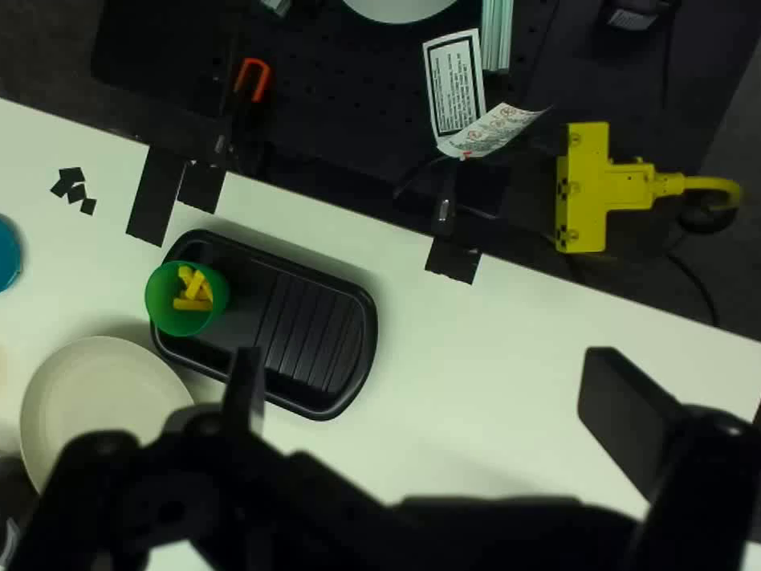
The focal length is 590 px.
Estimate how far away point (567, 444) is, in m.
0.579
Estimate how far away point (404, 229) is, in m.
0.604
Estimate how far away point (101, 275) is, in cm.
71.1
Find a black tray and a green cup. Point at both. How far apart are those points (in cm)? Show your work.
Black tray: at (300, 314), depth ≈ 64.2 cm
Green cup: at (179, 324), depth ≈ 63.0 cm
Gap in the image plane ≈ 13.0 cm
Depth gap = 64.2 - 63.0 = 1.2 cm
Total distance = √(gap in the image plane² + depth gap²) = √(13.0² + 1.2²) = 13.1 cm
